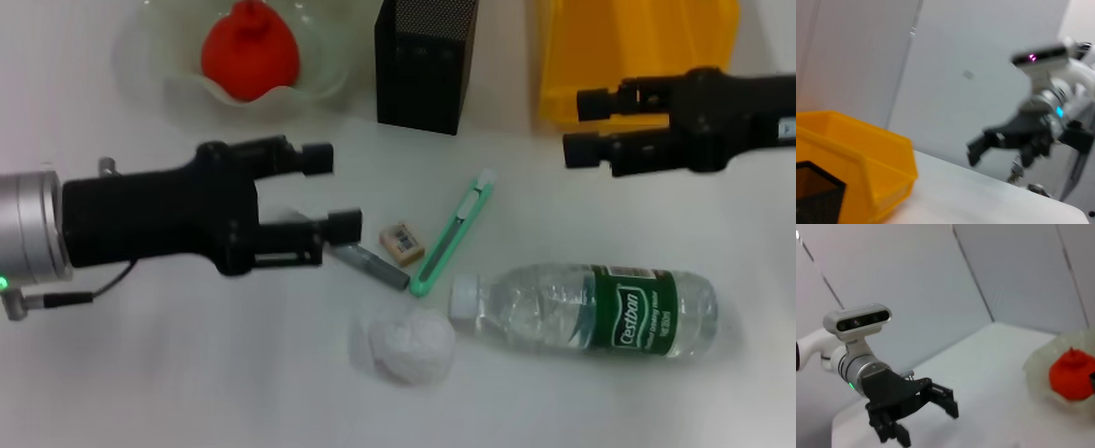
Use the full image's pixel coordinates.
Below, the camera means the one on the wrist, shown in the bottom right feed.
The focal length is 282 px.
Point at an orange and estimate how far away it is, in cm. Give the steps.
Position in the image: (1071, 376)
Edge pixels: (1070, 400), (1073, 348)
Size in pixels = √((1073 - 1070)² + (400 - 348)²) = 52 px
Physical size ≈ 8.5 cm
Depth = focal length · physical size / size in pixels = 282 · 8.5 / 52 = 46.1 cm
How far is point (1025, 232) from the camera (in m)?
0.60
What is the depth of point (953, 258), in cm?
87.7
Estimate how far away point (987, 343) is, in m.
0.81
